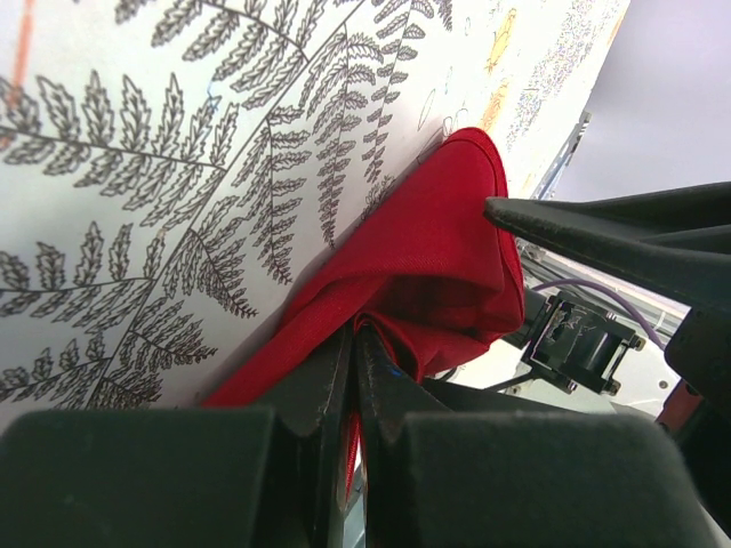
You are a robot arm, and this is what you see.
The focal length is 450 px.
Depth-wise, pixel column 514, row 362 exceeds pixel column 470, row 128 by 327 millimeters.
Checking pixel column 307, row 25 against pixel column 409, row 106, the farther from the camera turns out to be pixel column 409, row 106.
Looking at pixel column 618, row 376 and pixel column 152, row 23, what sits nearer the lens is pixel column 152, row 23.
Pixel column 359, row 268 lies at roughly 117 millimeters from the camera.
